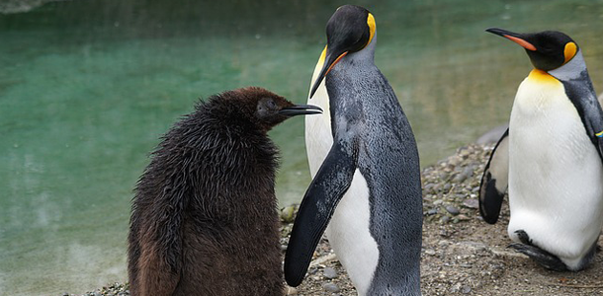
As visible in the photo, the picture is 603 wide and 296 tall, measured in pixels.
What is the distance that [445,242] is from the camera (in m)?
7.37

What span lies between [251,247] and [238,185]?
0.64 ft

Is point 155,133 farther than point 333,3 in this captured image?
No

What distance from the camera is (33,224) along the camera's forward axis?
8492 mm

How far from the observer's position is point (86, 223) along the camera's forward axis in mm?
8445

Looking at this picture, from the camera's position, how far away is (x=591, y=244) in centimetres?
692

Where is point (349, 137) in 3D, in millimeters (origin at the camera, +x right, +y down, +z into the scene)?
(158, -34, 5191)

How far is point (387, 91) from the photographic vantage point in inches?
214

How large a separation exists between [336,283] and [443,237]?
1.11 m

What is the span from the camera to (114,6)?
18437mm

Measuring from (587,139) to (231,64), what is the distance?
7.83m

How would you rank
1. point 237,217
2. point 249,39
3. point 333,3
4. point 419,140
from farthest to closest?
point 333,3 > point 249,39 > point 419,140 > point 237,217

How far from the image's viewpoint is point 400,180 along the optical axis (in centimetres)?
534

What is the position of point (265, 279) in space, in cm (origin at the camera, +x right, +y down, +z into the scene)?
(-11, 41, 487)

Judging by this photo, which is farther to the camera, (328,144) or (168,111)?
(168,111)

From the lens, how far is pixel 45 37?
52.6 feet

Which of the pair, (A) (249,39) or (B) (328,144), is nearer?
(B) (328,144)

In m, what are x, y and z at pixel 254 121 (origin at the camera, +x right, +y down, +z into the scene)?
(-0.15, -0.08, 4.90)

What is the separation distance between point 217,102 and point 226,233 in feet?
1.47

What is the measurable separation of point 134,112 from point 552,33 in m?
5.81

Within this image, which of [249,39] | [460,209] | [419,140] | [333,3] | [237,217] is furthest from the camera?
[333,3]

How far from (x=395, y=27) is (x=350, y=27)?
37.9 ft

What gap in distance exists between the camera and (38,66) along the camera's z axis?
14.3 m
